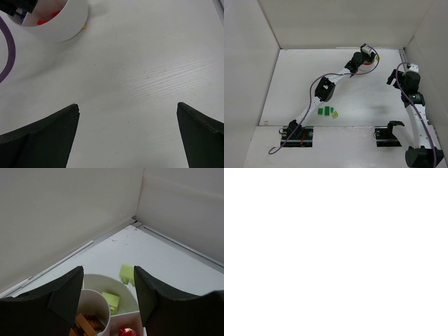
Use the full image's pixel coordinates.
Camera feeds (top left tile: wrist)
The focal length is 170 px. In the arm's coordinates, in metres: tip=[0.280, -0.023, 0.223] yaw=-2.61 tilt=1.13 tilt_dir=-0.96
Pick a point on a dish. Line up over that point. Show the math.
Dish: at (59, 23)
Going straight down, the gripper lands at: (150, 118)
Gap right in the picture ≈ -0.156 m
Gap up in the picture ≈ 0.177 m
Picture right, in the arm's axes = (cos(yaw), sin(yaw)) = (cos(-2.61), sin(-2.61)) = (-0.862, -0.507)
Picture up, in the arm's axes = (-sin(yaw), cos(yaw)) = (0.507, -0.862)
Move = gap right · picture right + gap up · picture up = -0.156 · (-0.862, -0.507) + 0.177 · (0.507, -0.862) = (0.224, -0.073) m
Target = tip + move = (0.280, -0.023) + (0.224, -0.073) = (0.504, -0.096) m
Distance to move = √(0.224² + (-0.073)²) = 0.236 m
Lined up before moving (within 0.02 m)? 0.236 ≥ 0.02, so no
